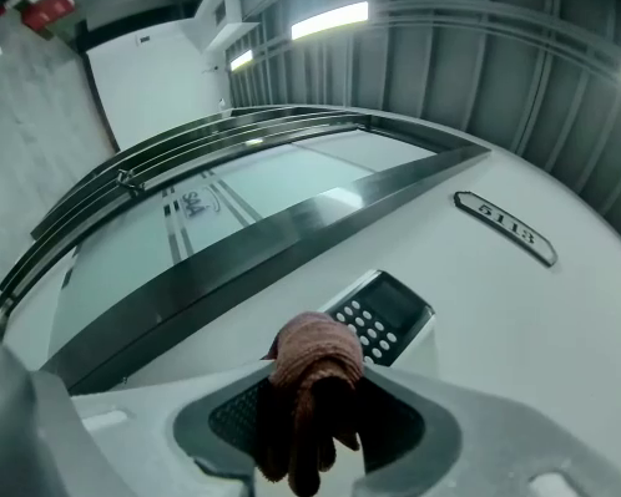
**Estimate how far the surface at <341, 99> lies from the surface at <178, 328> in the physical scene. Tell me briefly.**
Straight-line distance, the surface at <178, 328> to the surface at <341, 99>: 291.4cm.

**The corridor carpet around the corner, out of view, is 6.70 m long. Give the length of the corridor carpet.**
The corridor carpet is 6.70 m long.

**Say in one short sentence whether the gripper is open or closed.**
The gripper is closed on a reddish-brown cloth.

**So how far away from us is the surface at <341, 99> in this picture? Use a full sentence.**
The estimated depth of the surface at <341, 99> from the camera is 215.8cm.

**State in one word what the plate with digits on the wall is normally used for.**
Identification

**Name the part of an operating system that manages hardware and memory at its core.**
The kernel

**How much distance lies between the reddish-brown cloth at <308, 388> and the surface at <459, 285>, point to point? Reply in plain English.**
Straight-line distance, the reddish-brown cloth at <308, 388> to the surface at <459, 285>: 23.8cm.

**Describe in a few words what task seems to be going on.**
Holding a brown cloth near a keypad

